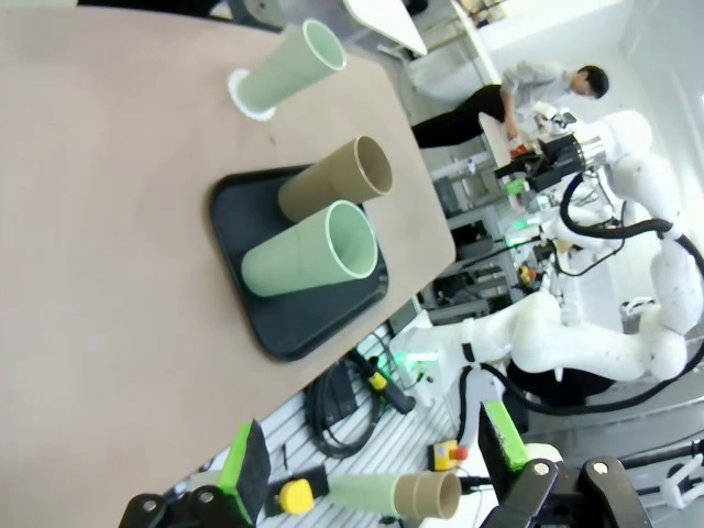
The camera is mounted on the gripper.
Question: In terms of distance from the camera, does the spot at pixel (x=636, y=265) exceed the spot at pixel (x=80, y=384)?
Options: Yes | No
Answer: Yes

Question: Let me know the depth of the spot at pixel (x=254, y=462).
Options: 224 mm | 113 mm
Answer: 113 mm

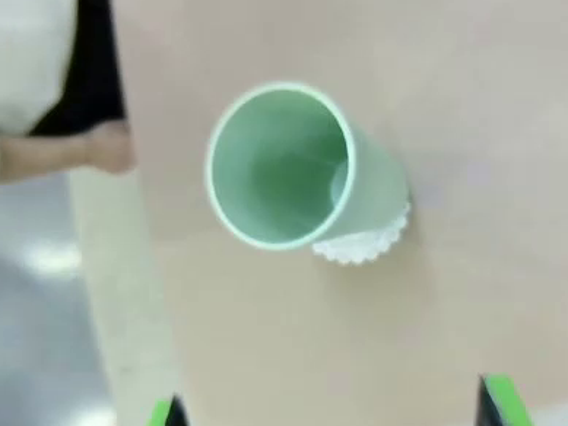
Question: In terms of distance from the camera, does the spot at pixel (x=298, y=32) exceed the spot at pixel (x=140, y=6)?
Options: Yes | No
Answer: No

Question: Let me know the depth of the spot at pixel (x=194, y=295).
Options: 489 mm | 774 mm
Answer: 489 mm

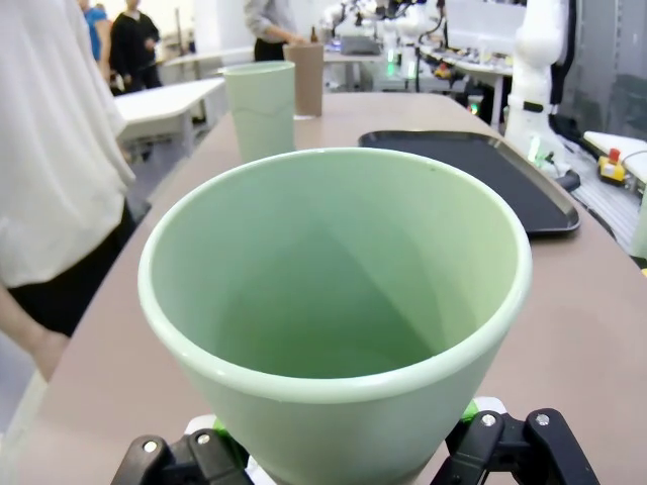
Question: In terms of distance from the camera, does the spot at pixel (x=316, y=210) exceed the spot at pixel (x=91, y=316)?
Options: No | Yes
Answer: No

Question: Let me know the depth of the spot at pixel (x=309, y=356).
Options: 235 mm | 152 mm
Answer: 152 mm

